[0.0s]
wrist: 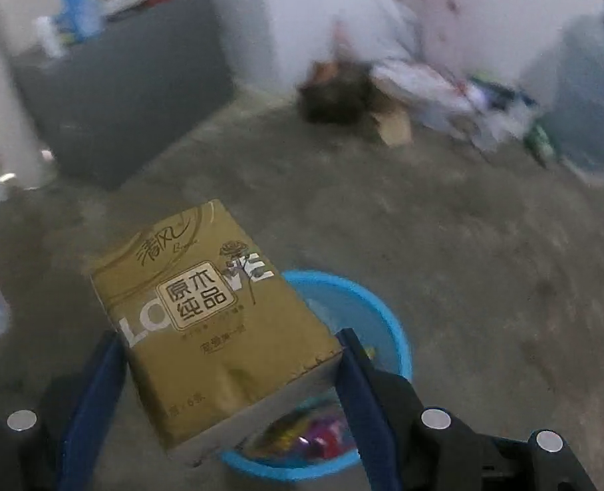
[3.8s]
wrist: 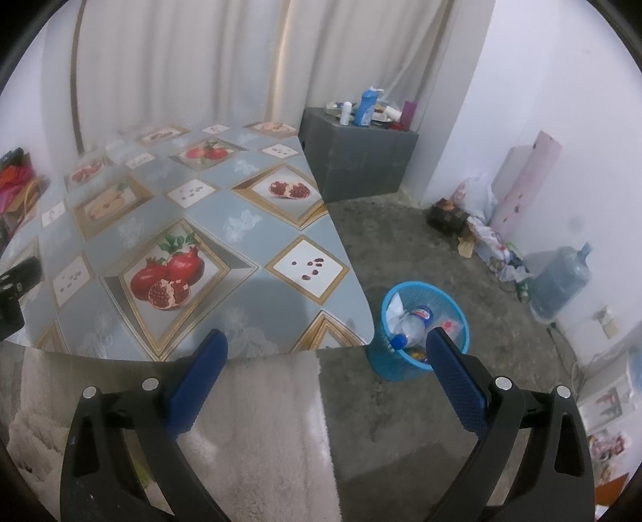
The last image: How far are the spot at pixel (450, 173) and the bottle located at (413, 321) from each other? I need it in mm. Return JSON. {"estimate_mm": 1067}
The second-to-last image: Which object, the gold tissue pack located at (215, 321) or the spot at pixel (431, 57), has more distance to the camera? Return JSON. {"estimate": "spot at pixel (431, 57)"}
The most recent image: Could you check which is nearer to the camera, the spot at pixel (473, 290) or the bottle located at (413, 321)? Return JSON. {"estimate": "bottle located at (413, 321)"}
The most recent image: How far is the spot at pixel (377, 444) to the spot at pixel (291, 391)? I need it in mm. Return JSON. {"estimate_mm": 498}
